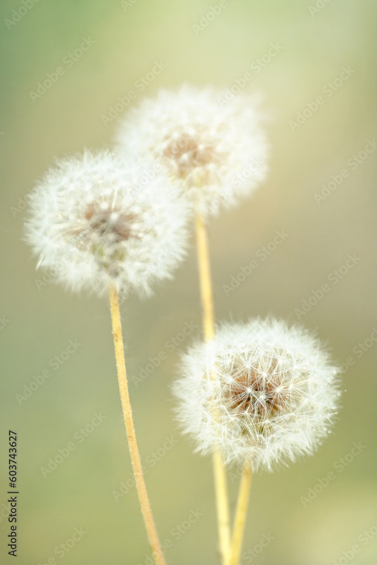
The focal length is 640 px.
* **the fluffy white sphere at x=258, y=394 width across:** 0.041 m.
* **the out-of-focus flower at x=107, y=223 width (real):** 0.041 m.
